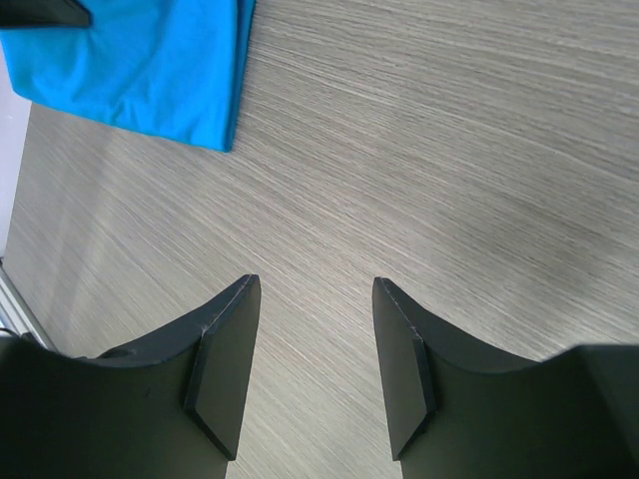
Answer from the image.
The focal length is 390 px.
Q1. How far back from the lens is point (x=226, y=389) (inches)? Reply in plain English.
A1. Along the camera's viewing axis, point (x=226, y=389) is 3.9 in out.

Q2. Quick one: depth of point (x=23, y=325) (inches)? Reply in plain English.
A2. The depth of point (x=23, y=325) is 25.3 in.

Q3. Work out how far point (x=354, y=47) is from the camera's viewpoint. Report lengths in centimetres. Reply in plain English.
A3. The range from the camera to point (x=354, y=47) is 29.2 cm.

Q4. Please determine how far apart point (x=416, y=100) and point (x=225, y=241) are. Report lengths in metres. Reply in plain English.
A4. The estimated distance from point (x=225, y=241) to point (x=416, y=100) is 0.215 m.

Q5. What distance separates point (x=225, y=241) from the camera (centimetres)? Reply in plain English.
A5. Point (x=225, y=241) sits 37.5 cm from the camera.

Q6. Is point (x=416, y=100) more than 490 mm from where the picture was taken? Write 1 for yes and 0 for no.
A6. 0

